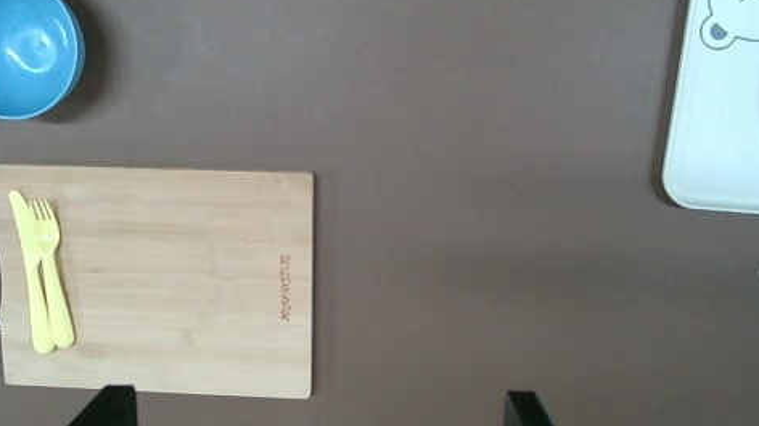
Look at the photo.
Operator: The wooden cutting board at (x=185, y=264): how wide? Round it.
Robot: Close to 32 cm.
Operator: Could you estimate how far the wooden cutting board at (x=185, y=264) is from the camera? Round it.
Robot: The wooden cutting board at (x=185, y=264) sits about 63 cm away.
